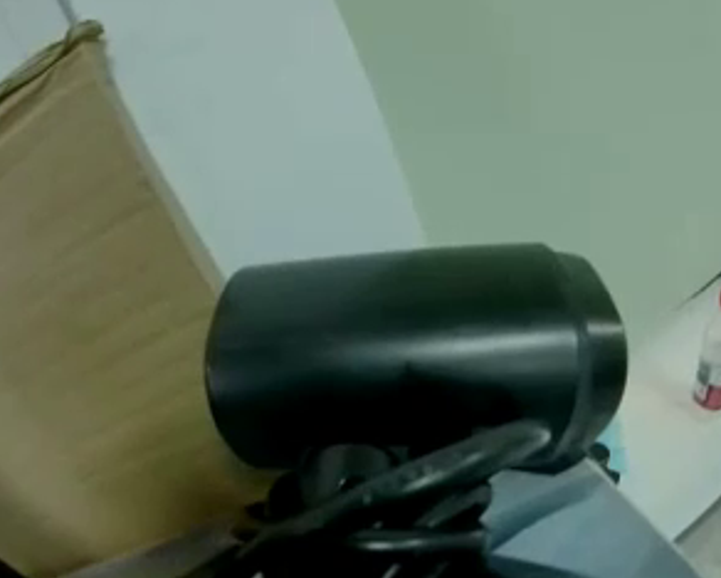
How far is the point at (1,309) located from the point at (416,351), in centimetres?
I'd say 15.8 cm.
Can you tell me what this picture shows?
A shiny black cylindrical object sits among black cables, with a tan panel on the left and a pale wall behind.
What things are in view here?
A black cylinder, dark cables, a tan board-like panel, a pale wall and part of a bottle with something red on it.
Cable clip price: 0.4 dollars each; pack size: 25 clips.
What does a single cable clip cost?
0.4 dollars
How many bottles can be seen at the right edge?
Just one.
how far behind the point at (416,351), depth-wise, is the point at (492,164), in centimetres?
About 28.8 cm further away.
